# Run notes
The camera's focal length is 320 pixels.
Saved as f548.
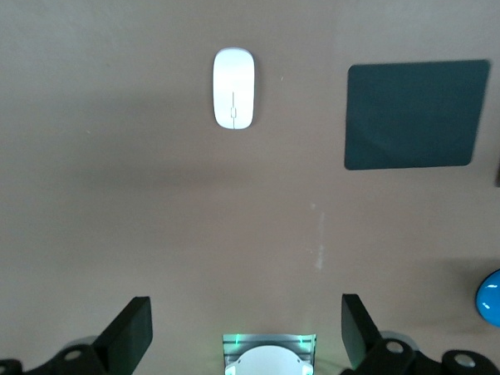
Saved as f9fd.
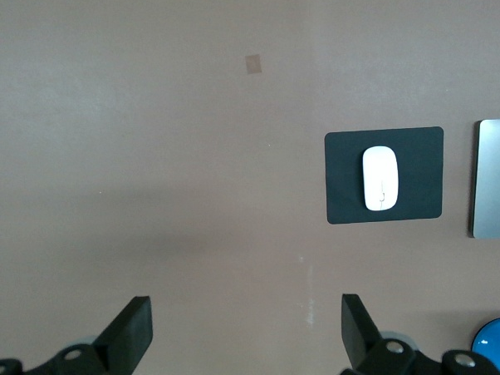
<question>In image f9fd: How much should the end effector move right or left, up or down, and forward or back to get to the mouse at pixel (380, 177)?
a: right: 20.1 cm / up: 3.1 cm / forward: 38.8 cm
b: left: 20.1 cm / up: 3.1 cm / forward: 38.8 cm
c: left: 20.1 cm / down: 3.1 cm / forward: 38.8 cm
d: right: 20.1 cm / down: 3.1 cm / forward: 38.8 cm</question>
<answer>a</answer>
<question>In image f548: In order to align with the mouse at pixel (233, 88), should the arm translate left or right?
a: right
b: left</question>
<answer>b</answer>
